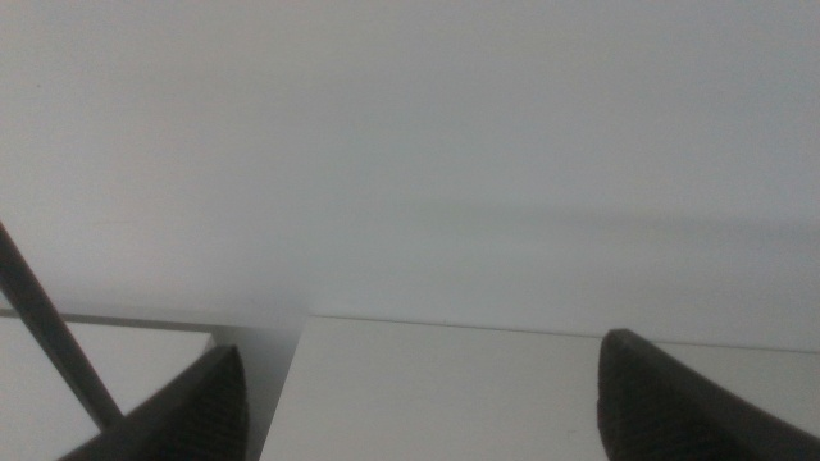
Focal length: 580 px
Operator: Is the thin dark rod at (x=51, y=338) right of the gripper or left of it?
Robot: left
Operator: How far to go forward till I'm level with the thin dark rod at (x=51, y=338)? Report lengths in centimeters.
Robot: approx. 20.9 cm
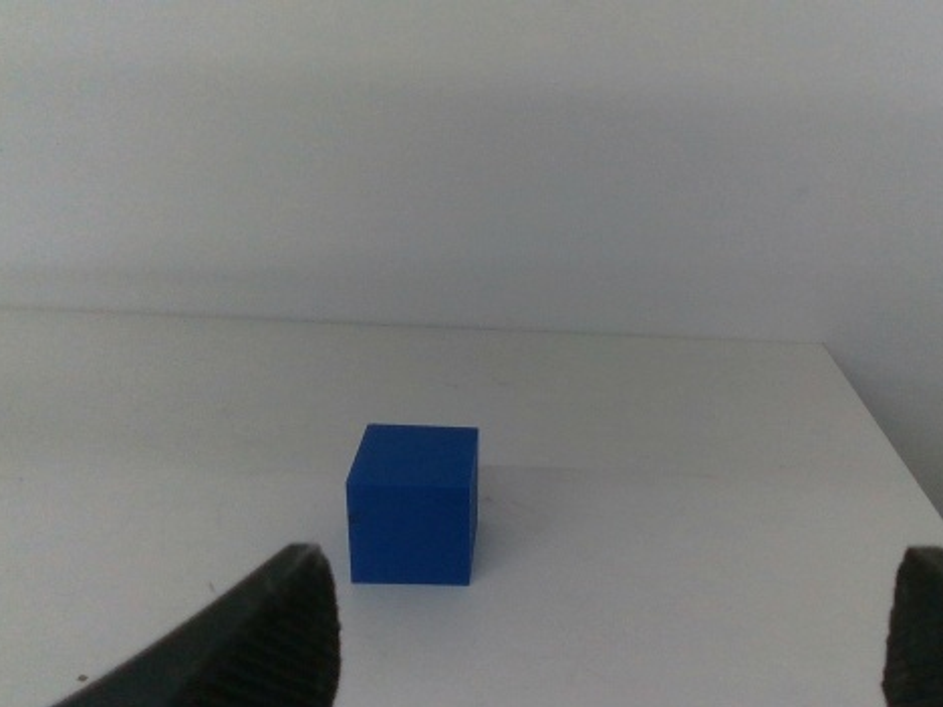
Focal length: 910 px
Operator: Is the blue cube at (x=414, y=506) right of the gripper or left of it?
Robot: left
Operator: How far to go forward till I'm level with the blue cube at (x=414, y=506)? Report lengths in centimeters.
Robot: approx. 22.9 cm
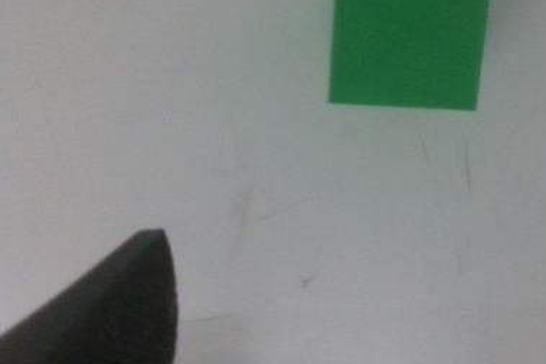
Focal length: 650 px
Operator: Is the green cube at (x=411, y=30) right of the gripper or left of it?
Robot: right
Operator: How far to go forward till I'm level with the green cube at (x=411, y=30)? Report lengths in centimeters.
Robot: approx. 10.0 cm
